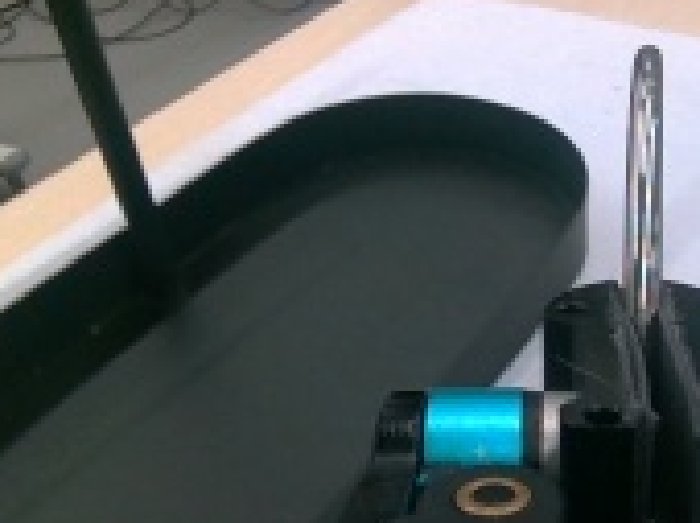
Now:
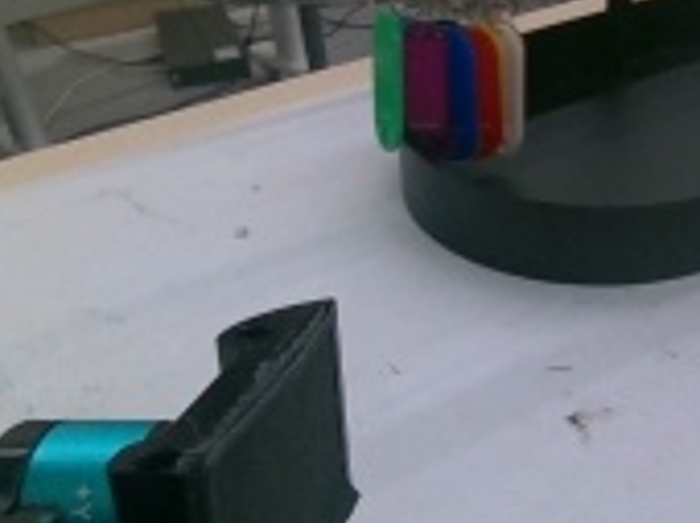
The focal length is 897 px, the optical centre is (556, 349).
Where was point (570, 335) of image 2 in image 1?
out of view
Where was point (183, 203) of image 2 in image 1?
out of view
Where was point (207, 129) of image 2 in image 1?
out of view
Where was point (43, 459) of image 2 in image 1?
on the gripper
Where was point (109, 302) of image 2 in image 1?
out of view
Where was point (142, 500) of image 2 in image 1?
on the gripper
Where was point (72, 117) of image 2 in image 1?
out of view
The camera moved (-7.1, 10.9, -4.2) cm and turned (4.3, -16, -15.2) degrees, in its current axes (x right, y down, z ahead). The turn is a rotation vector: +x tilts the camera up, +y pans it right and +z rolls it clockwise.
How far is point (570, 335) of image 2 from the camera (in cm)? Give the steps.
Same point in image 1: out of view, so can't triangulate
Depth by eye ≈ 27.8 cm
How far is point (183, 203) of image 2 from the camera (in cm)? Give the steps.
Same point in image 1: out of view, so can't triangulate
Depth by eye ≈ 34.2 cm
